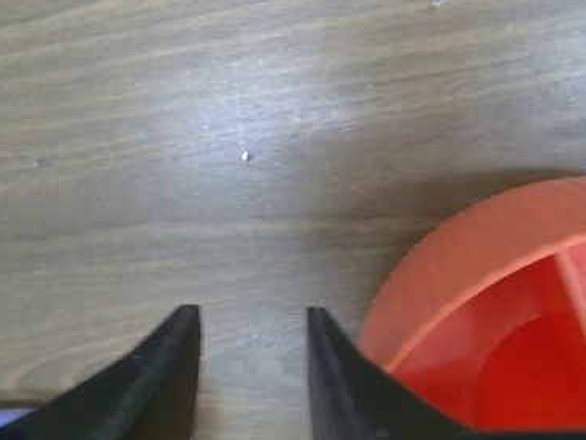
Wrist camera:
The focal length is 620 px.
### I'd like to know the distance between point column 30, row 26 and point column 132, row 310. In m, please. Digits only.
0.11

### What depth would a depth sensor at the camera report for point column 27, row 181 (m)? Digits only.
0.24

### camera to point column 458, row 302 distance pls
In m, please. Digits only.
0.13

